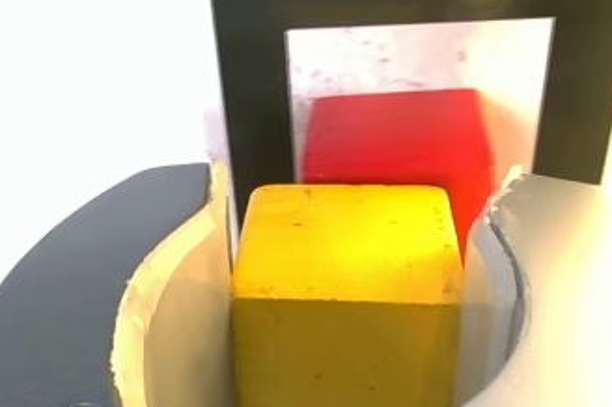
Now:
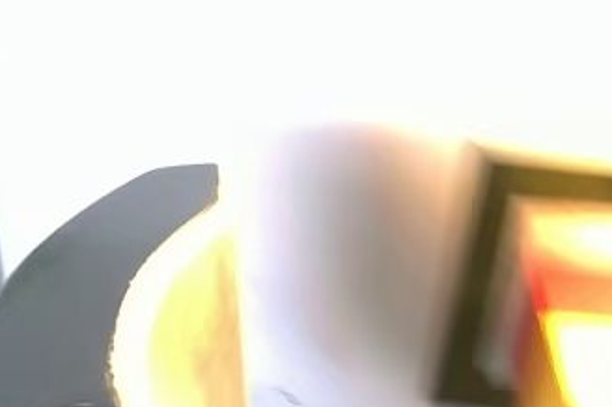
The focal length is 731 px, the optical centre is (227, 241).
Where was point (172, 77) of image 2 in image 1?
out of view
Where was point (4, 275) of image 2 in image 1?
out of view
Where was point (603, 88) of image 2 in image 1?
out of view
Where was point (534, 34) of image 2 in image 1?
out of view
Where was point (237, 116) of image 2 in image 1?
out of view
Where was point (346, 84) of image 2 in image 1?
out of view
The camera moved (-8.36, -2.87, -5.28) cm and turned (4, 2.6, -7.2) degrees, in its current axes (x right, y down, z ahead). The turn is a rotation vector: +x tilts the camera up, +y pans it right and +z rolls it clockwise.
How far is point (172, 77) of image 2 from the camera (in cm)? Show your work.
Match in image 1: out of view, so can't triangulate
Depth by eye ≈ 23.4 cm
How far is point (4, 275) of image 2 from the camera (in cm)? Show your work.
Match in image 1: out of view, so can't triangulate
Depth by eye ≈ 28.9 cm
